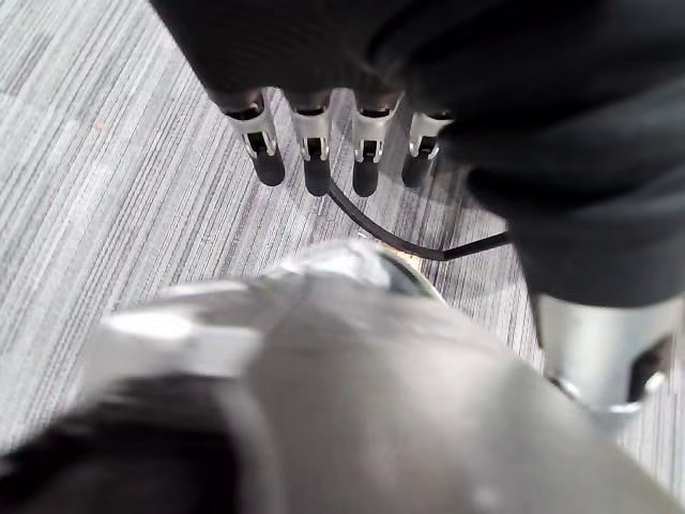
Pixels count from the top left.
Give me the depth of the spot at column 577, row 362. Round it. Tell me briefly.
Answer:
It's about 9 cm away.
Give me the depth of the spot at column 139, row 469. Round it. Tell me briefly.
Answer:
It's about 13 cm away.
Give me the depth of the spot at column 359, row 438. Round it. Tell me briefly.
Answer:
It's about 15 cm away.
Give me the depth of the spot at column 80, row 329. Round it. Tell me briefly.
Answer:
It's about 53 cm away.
Give me the depth of the spot at column 34, row 225. Round it. Tell me briefly.
Answer:
It's about 53 cm away.
Give me the depth of the spot at column 534, row 471. Round it. Tell me briefly.
Answer:
It's about 13 cm away.
What is the depth value of the spot at column 603, row 498? Round it. Tell me briefly.
Answer:
It's 12 cm away.
need distance the spot at column 139, row 469 to the spot at column 359, row 438
Round it. Tell me briefly.
Answer:
roughly 9 cm
